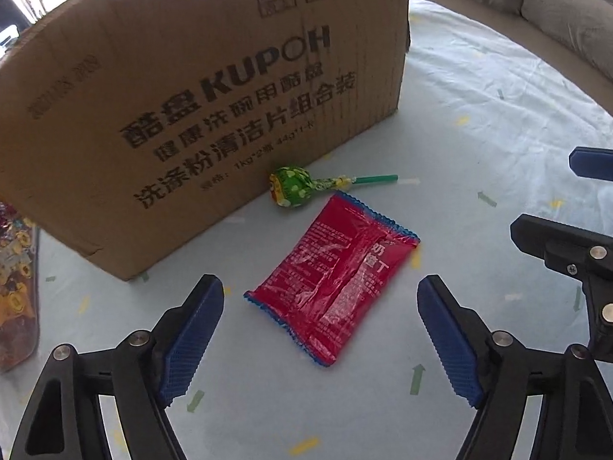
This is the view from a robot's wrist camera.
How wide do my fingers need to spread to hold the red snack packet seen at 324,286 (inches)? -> 1.9 in.
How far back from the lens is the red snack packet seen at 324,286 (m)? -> 0.135 m.
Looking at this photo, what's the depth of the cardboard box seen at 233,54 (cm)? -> 10.7 cm.
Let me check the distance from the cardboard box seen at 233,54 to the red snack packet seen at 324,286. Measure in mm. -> 109 mm.
